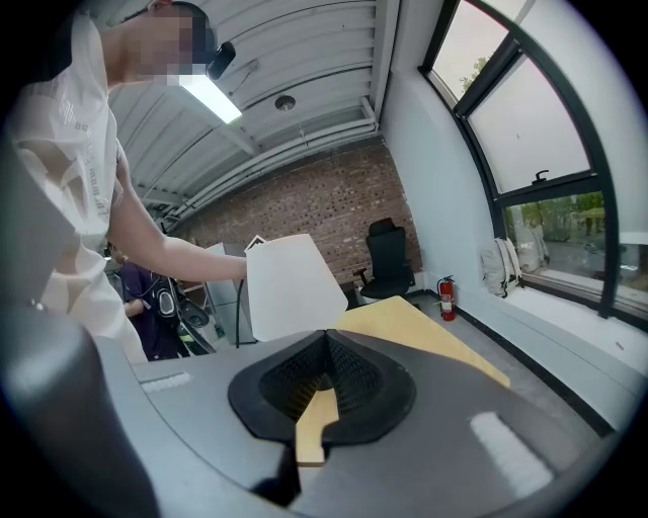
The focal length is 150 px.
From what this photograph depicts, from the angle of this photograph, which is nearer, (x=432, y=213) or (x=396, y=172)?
(x=432, y=213)

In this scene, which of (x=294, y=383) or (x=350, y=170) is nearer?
(x=294, y=383)

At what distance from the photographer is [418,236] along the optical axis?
1971 millimetres

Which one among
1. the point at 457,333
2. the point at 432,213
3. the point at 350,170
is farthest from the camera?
the point at 350,170

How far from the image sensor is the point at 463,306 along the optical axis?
1189 millimetres

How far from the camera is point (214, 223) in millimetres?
2493

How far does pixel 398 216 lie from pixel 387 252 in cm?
67.0

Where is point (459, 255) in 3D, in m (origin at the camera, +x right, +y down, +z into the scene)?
(1.240, 0.006, 1.171)

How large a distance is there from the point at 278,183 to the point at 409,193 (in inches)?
77.12

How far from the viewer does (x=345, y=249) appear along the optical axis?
7.201ft

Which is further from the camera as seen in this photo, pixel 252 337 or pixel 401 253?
pixel 252 337

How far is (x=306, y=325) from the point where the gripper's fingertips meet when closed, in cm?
14.4

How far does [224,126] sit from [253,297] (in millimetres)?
2080

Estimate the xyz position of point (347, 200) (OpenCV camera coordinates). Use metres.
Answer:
(0.308, -0.781, 2.132)

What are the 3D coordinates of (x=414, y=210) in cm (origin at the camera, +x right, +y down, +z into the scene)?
(120.8, -60.3, 189.2)

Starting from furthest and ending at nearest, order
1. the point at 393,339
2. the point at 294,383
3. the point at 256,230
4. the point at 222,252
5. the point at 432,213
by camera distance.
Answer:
the point at 256,230
the point at 222,252
the point at 432,213
the point at 393,339
the point at 294,383

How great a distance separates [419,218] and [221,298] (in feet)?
9.70

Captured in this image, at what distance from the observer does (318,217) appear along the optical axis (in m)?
2.21

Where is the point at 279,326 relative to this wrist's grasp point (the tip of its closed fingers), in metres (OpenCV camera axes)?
(-0.069, 0.064, 0.126)

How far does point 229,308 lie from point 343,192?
2.35m

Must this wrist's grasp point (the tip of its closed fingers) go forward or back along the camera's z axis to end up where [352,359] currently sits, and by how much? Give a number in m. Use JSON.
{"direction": "back", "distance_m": 0.032}

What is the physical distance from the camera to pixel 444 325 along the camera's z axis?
124.0 cm

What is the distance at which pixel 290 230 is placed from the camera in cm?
229.5

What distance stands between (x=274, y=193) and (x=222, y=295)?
1.74m

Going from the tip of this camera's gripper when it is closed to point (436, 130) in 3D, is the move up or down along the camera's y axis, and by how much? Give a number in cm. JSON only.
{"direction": "up", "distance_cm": 110.2}

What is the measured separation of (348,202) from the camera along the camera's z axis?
6.996 feet

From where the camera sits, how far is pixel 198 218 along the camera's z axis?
254.5 cm
